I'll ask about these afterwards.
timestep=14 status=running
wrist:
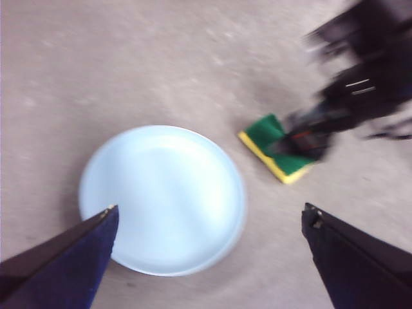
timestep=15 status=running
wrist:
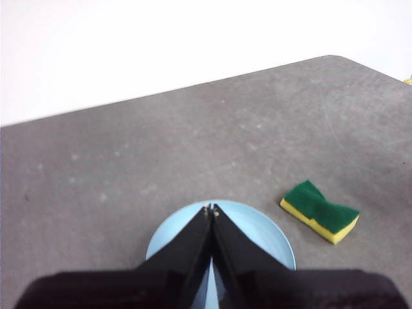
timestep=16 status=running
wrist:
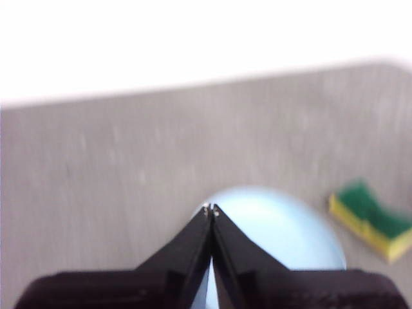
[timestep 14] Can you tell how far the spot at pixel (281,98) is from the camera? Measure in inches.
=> ~21.2 inches
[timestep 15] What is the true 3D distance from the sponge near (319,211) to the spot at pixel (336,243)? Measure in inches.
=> ~2.0 inches
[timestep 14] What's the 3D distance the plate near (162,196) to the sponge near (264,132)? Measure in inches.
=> ~7.1 inches
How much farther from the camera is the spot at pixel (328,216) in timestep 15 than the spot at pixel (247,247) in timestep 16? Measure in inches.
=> 14.1 inches
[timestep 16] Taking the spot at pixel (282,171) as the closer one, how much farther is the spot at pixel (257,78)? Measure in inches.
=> ~11.5 inches
